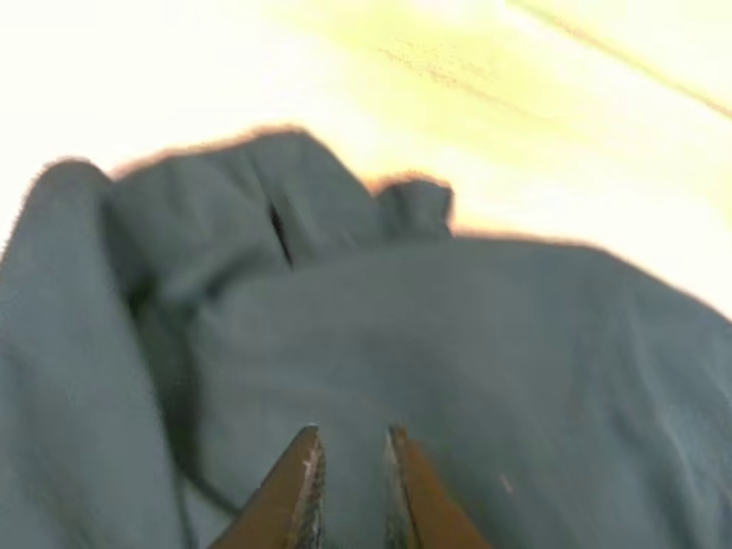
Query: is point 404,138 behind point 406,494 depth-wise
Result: yes
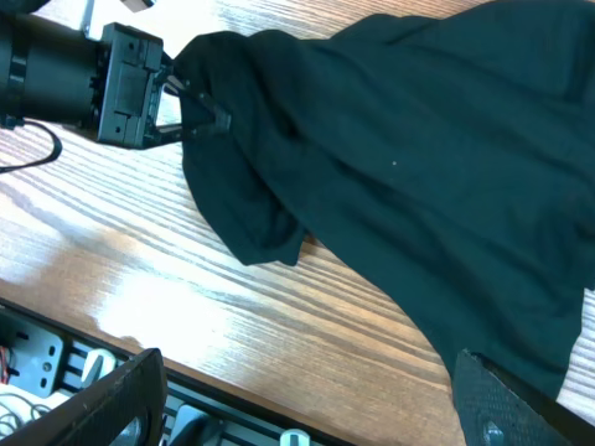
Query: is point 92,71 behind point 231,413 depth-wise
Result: no
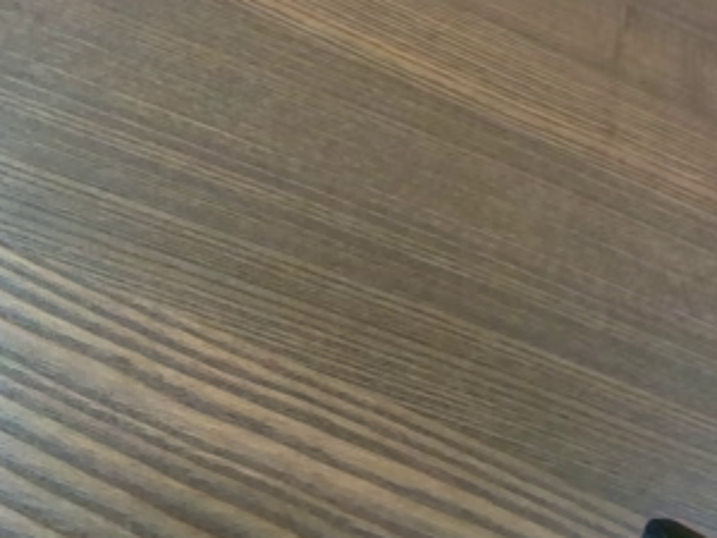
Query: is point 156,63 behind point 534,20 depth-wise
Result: no
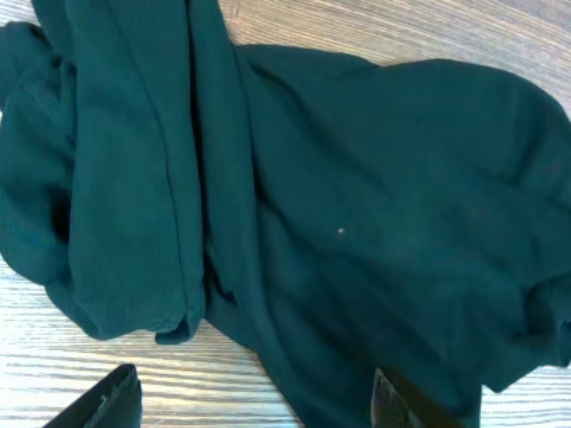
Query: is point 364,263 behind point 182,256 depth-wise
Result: yes
